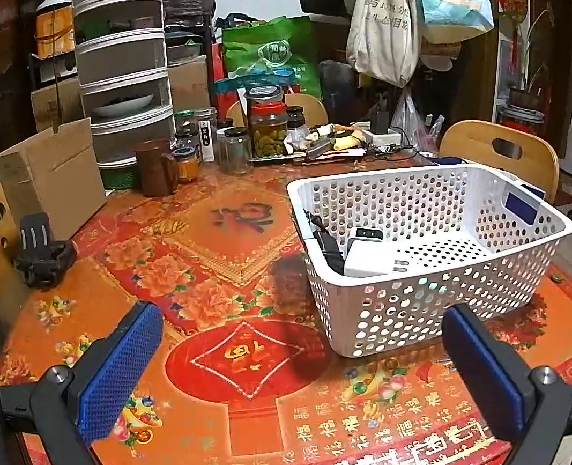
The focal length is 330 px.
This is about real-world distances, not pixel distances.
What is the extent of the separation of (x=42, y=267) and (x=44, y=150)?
236mm

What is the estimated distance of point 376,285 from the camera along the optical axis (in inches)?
9.89

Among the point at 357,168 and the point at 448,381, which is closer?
the point at 448,381

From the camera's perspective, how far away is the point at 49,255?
1.468ft

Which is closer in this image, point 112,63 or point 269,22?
point 112,63

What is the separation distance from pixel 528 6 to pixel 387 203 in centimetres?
268.1

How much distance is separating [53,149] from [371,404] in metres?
0.68

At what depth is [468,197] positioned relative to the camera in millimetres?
453

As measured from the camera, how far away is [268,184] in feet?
2.50

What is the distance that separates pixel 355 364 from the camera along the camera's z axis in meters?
0.32

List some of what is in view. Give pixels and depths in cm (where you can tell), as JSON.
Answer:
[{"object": "round red-and-gold patterned tabletop", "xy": [214, 396], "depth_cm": 29.8}, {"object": "adapter", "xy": [330, 245]}]

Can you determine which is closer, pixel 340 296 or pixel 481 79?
pixel 340 296

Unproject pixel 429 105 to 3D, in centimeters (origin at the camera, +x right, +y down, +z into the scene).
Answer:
(56.1, -49.0, 112.9)

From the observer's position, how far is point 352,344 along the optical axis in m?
0.30

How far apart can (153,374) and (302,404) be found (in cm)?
16.7

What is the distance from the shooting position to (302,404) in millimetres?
286

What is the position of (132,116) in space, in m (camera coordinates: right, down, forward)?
(-0.395, -0.288, 0.734)

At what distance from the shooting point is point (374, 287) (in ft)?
0.83
